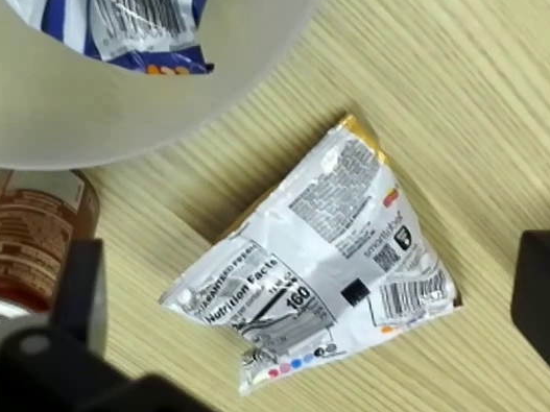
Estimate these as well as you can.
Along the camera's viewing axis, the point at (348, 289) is 35.8 cm out.
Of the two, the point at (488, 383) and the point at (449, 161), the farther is the point at (488, 383).
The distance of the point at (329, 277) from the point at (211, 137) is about 8.6 cm.
